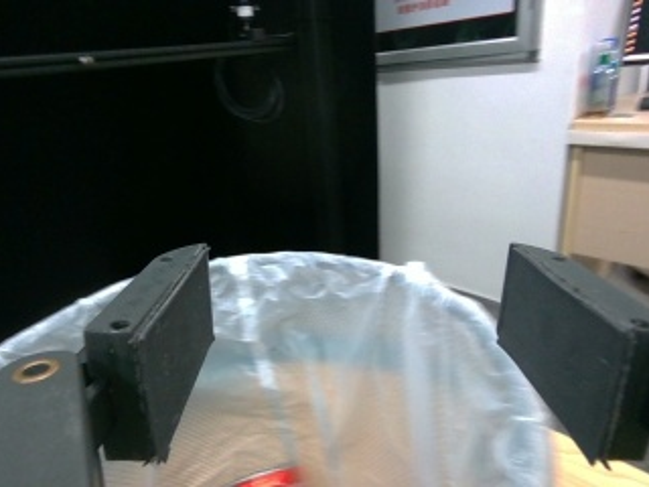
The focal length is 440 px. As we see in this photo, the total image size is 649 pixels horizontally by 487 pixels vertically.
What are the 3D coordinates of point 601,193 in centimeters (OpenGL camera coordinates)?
(81.4, 14.6, -129.8)

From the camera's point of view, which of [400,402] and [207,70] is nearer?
[400,402]

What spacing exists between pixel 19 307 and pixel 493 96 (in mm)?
1457

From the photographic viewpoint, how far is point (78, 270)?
44.75 inches

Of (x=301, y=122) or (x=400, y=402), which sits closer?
(x=400, y=402)

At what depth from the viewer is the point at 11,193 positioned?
985 millimetres

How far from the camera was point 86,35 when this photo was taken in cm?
101.2

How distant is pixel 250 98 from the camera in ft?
4.57

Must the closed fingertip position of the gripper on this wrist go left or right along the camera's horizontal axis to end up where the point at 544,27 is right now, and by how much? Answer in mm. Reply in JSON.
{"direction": "right", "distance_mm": 610}

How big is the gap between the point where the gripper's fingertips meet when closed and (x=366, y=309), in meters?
0.15

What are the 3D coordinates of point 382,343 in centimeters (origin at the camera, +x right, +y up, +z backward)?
(3.3, -5.8, -25.5)

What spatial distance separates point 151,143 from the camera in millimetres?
1192

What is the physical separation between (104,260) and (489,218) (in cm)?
123.2

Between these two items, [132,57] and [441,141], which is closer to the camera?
[132,57]

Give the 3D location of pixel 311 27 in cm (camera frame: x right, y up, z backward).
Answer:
(-4.0, 64.5, -131.2)

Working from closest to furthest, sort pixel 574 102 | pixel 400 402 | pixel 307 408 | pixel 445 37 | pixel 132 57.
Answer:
pixel 400 402 < pixel 307 408 < pixel 132 57 < pixel 574 102 < pixel 445 37

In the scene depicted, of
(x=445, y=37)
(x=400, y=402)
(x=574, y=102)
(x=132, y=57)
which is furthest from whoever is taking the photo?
(x=445, y=37)

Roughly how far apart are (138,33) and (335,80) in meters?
0.59

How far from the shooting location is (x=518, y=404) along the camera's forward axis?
16.9cm

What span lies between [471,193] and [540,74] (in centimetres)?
43.4

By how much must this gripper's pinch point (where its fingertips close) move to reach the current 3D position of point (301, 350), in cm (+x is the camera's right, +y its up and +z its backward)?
(-2.3, -6.2, -17.3)

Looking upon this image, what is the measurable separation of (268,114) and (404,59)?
519 millimetres

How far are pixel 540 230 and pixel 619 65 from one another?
1.703ft

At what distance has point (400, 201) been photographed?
5.781 feet

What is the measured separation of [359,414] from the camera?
0.28 m

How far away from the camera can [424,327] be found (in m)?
0.23

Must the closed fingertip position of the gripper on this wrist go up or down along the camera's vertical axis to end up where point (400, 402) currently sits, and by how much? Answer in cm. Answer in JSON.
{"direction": "down", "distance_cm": 8.4}
